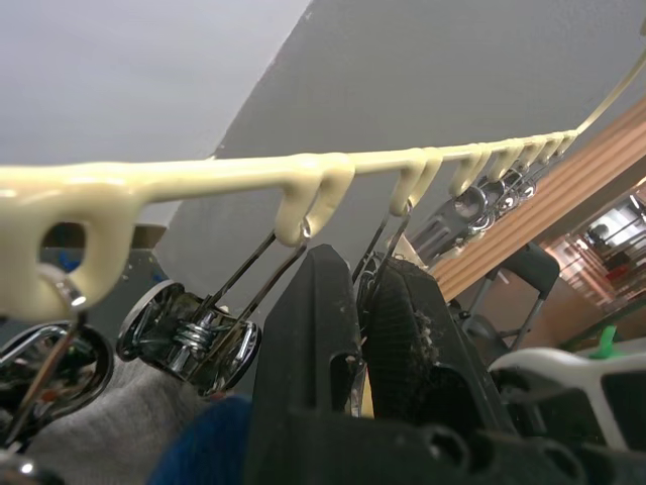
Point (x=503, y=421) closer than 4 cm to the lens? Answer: no
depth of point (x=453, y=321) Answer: 7 cm
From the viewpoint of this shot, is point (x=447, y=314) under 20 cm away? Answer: yes
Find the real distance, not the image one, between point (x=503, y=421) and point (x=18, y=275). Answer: 8 cm
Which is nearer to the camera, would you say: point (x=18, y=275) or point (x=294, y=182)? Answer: point (x=18, y=275)
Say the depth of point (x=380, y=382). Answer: 7 cm
